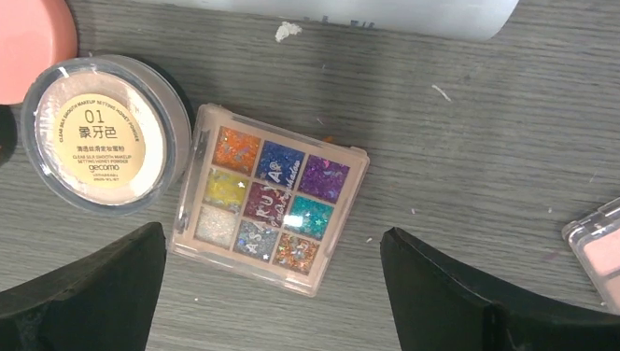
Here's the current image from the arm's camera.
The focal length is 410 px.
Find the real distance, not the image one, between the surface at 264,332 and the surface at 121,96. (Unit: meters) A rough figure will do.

The distance separating the surface at 264,332 and the surface at 121,96 is roughly 0.14 meters.

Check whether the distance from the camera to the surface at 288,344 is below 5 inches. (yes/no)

No

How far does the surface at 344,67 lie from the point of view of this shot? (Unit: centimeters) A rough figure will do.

In this image, the depth of the surface at 344,67 is roughly 16 centimeters.

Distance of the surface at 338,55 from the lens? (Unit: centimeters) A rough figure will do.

Seen from the camera, the surface at 338,55 lies at a depth of 16 centimeters.

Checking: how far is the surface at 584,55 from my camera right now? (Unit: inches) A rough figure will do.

Along the camera's viewing axis, the surface at 584,55 is 6 inches out.

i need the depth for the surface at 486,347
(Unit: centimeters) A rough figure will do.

The distance between the lens and the surface at 486,347 is 8 centimeters.

